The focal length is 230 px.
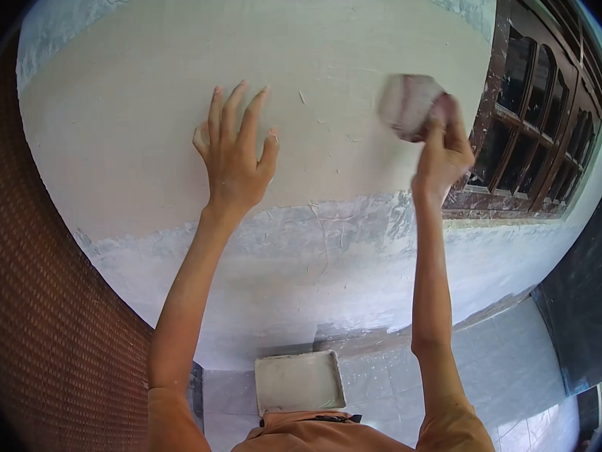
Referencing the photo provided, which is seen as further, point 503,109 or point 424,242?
point 503,109

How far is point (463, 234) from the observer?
51.3cm

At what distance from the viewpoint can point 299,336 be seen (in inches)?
34.21

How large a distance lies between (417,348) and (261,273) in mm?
378

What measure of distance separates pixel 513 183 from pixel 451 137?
498 millimetres

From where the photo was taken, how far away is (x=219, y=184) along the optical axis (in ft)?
0.844

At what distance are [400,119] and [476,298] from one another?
1.172 meters

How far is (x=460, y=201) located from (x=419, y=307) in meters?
0.341

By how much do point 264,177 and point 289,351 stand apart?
964 millimetres

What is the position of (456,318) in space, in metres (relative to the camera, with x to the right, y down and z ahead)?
(0.959, 0.567, 1.104)

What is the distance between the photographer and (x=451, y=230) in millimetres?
496

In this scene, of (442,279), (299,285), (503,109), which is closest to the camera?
(442,279)

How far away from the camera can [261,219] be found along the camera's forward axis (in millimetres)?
423

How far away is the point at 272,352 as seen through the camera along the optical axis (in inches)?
39.53

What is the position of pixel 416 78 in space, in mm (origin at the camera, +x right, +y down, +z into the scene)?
(147, -194, 228)

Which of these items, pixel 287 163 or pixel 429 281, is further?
pixel 287 163

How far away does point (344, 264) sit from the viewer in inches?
21.22

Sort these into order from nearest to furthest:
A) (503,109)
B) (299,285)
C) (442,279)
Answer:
(442,279), (503,109), (299,285)

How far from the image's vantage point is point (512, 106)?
0.308 metres

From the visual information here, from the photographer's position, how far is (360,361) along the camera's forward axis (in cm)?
128.6

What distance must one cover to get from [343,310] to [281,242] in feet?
1.340

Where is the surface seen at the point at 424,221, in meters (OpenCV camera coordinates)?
(0.158, -0.006, 0.266)

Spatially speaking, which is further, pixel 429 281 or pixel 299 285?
pixel 299 285
